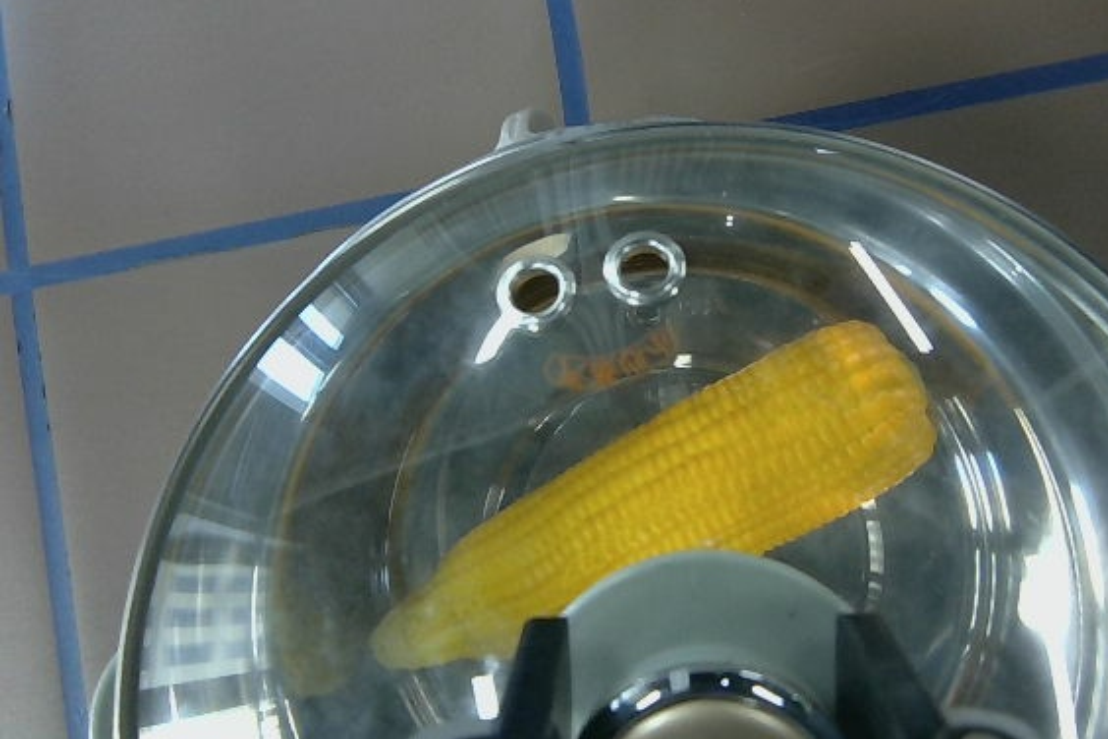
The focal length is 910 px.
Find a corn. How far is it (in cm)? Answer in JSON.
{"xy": [800, 437], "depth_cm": 24.8}
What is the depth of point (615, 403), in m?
0.273
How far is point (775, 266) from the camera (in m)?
0.240
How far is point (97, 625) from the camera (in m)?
0.366
